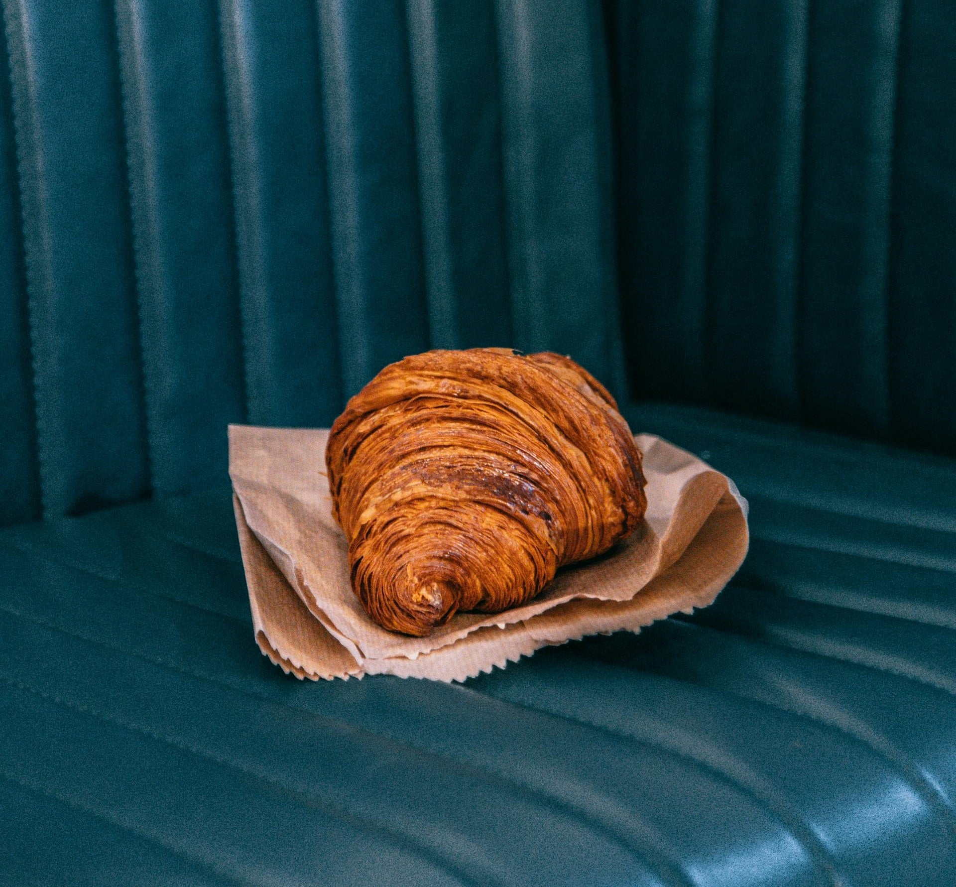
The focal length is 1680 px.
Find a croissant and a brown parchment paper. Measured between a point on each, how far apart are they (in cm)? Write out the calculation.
Croissant: at (477, 483), depth ~ 53.0 cm
Brown parchment paper: at (470, 639), depth ~ 52.0 cm
Gap across the image ~ 4.8 cm
Depth gap = 53.0 - 52.0 = 1.0 cm
Straight-line distance = sqrt(gap across the image**2 + depth gap**2) = sqrt(4.8**2 + 1.0**2) = 4.9 cm
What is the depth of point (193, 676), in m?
0.522
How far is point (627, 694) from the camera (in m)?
0.500
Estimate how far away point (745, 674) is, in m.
0.514
